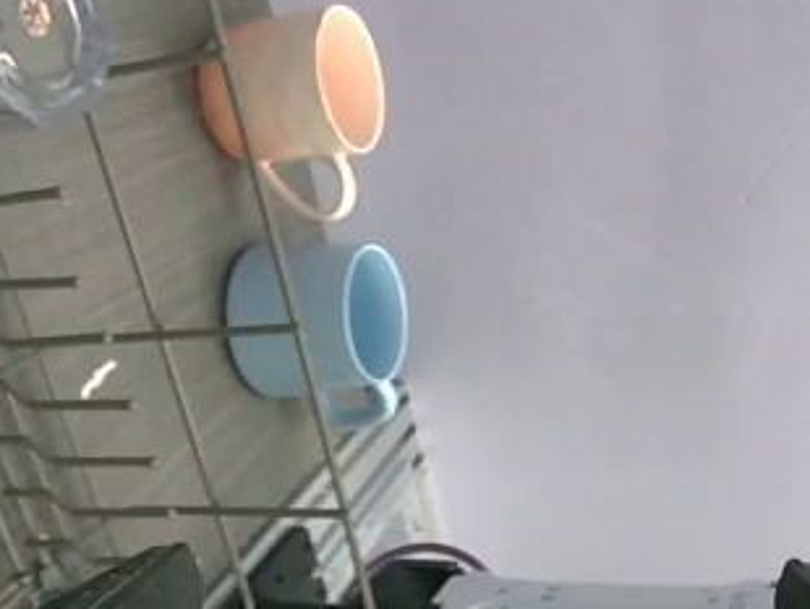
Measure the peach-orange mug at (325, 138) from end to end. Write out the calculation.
True size ≈ 12.3 cm
Opposite edges: (291, 13), (346, 215)
Size in pixels = √((346 - 291)² + (215 - 13)²) = 209 px
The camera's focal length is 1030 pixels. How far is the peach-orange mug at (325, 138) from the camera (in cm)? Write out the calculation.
Depth = focal length · true size / size in pixels = 1030 · 12.3 / 209 = 60.6 cm
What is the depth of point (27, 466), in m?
0.497
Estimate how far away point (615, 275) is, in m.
0.806
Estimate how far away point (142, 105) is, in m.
0.579
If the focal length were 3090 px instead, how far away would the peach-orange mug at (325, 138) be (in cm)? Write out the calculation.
Depth = focal length · true size / size in pixels = 3090 · 12.3 / 209 = 181.9 cm
